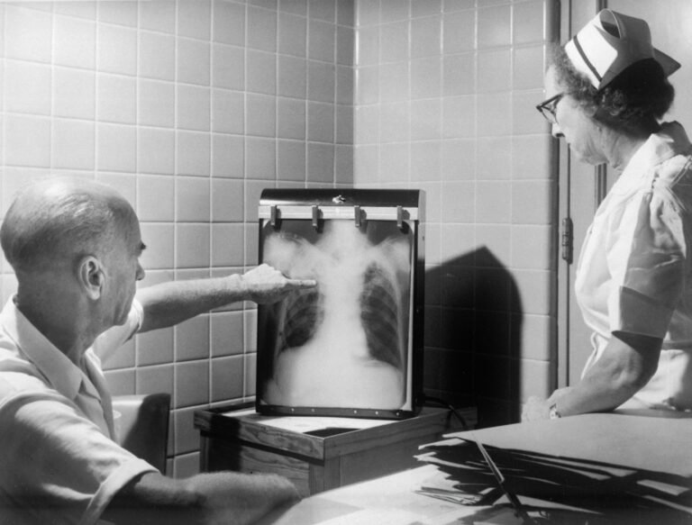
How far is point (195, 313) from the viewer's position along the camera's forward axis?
73.7 inches

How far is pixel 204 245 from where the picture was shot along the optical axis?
231cm

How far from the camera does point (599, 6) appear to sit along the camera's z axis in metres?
2.13

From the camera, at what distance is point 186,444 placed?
230 cm

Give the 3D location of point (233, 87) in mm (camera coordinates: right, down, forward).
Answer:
(-333, -519, 2357)

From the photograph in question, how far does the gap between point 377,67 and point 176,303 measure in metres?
1.15

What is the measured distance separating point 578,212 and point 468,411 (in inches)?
24.7

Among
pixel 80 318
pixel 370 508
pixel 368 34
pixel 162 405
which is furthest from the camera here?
pixel 368 34

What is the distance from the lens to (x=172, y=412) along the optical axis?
227cm

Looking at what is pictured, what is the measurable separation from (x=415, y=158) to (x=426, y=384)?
71 centimetres

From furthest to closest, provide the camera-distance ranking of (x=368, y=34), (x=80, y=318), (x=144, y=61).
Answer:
(x=368, y=34) → (x=144, y=61) → (x=80, y=318)

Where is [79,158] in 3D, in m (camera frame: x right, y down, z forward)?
(-0.69, -0.27, 2.06)

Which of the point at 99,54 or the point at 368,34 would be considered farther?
the point at 368,34

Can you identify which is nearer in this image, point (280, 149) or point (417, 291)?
point (417, 291)

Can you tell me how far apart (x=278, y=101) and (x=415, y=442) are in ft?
3.68

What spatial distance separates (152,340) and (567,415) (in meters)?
1.27

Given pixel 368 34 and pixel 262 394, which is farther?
pixel 368 34

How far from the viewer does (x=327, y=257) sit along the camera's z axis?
80.4 inches

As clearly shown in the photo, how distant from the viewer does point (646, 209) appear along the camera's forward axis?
1315mm

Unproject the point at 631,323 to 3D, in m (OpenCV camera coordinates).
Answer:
(0.45, 0.10, 1.25)

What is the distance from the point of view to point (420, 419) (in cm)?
203

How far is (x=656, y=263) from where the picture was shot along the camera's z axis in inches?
50.2

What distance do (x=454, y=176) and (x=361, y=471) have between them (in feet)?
3.14
